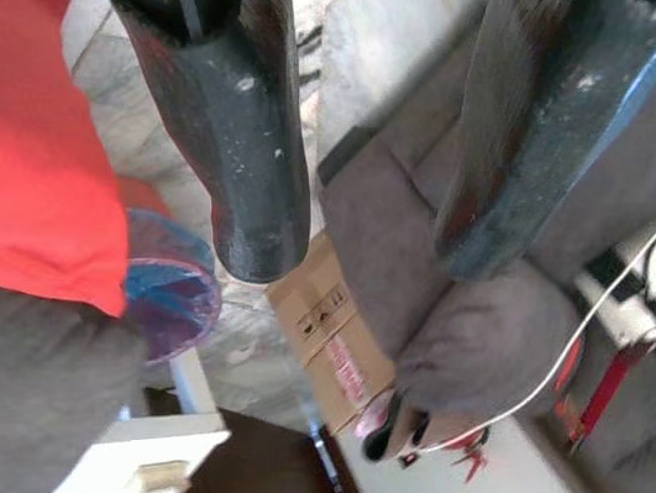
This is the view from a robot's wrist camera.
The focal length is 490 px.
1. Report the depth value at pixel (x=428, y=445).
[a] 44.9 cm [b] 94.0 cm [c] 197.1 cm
b
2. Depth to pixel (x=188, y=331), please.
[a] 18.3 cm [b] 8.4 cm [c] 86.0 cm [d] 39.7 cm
c
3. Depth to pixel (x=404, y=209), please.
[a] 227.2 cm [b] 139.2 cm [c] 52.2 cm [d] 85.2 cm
d
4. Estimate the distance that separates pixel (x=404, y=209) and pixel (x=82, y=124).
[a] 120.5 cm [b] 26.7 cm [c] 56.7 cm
c
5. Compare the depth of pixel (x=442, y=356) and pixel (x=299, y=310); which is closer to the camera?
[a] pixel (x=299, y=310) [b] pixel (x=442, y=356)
b
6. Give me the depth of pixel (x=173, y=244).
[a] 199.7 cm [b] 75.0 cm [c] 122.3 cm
b
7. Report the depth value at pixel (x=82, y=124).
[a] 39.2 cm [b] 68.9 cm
a
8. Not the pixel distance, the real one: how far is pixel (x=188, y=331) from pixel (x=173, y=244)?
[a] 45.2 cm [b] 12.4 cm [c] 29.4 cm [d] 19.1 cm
d
